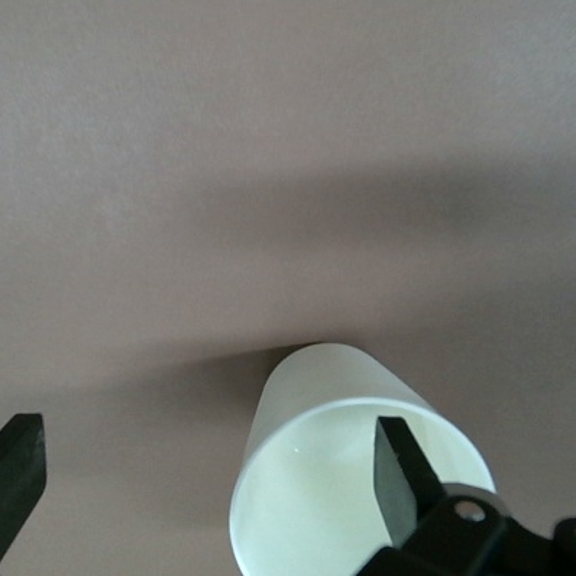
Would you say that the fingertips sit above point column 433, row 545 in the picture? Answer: yes
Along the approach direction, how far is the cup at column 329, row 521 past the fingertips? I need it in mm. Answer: 42
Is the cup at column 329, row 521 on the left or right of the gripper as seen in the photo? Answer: right
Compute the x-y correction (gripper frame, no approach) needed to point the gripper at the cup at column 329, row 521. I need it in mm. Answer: 42 to the right, 50 down
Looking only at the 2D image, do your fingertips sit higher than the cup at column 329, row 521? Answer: yes
